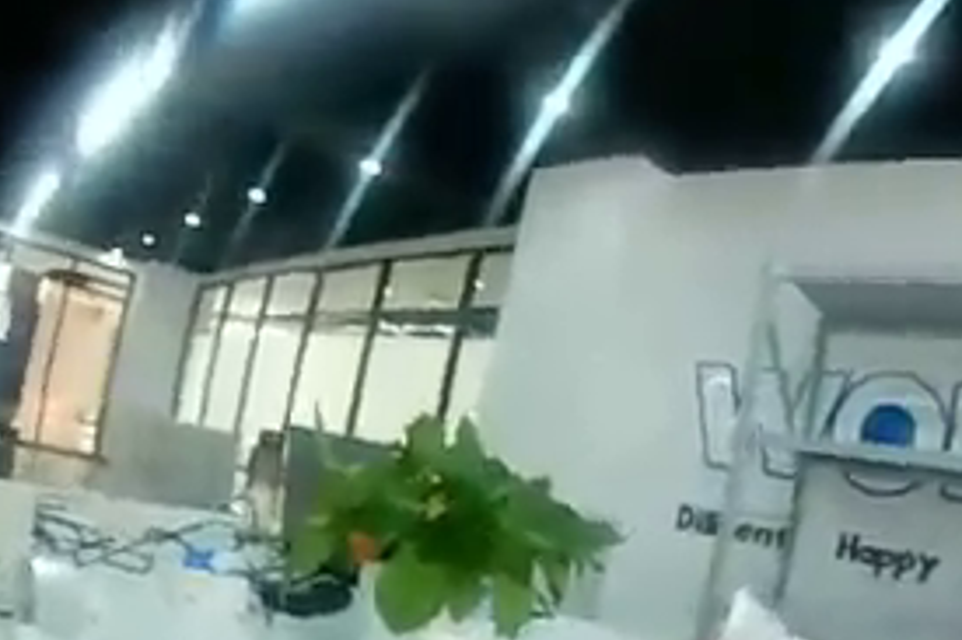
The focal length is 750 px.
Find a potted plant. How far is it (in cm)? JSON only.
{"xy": [467, 550], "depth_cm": 83.0}
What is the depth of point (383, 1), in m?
2.792
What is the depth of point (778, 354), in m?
2.986
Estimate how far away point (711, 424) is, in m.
3.198
